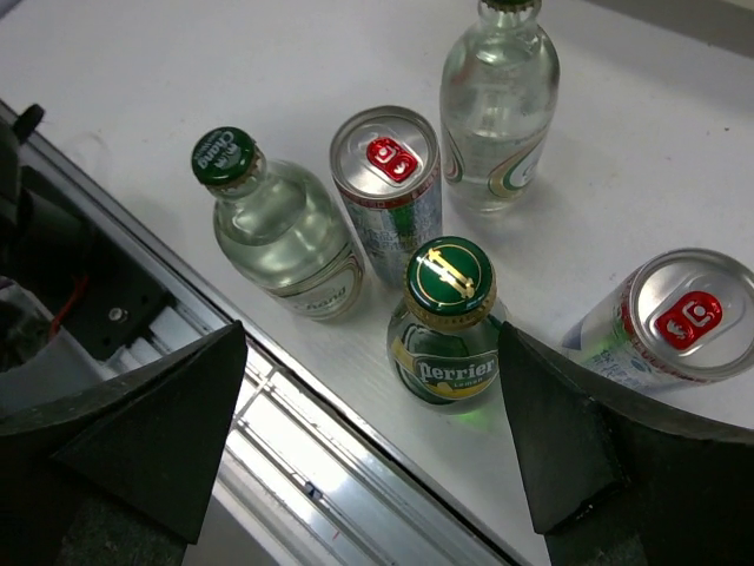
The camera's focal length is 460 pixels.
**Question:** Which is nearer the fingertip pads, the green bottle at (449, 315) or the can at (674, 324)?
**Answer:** green bottle

